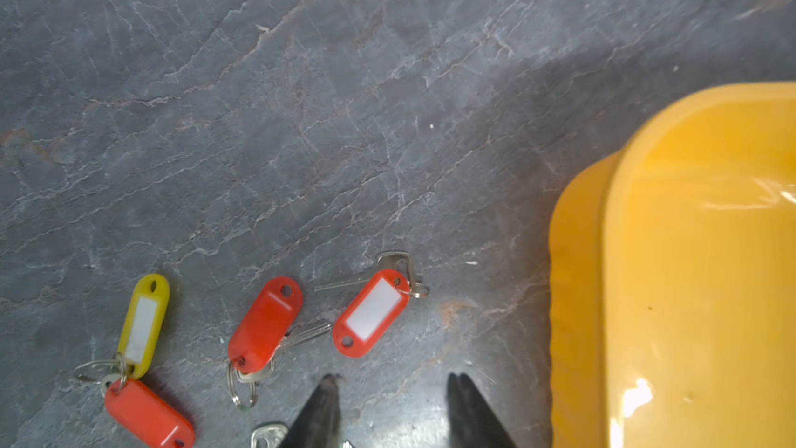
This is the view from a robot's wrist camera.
Would the claim 'the yellow-tagged key at (149, 301) sits to the left of the red-tagged key at (382, 301) from the camera's view' be a mistake?
A: no
B: yes
A
If the yellow-tagged key at (149, 301) and the red tag at (276, 307) traded places, would the yellow-tagged key at (149, 301) end up to the right or left of the red tag at (276, 307)?
A: left
B: right
B
If only the right half of the picture were kept, would the red tag at (276, 307) be cropped out?
A: yes
B: no
A
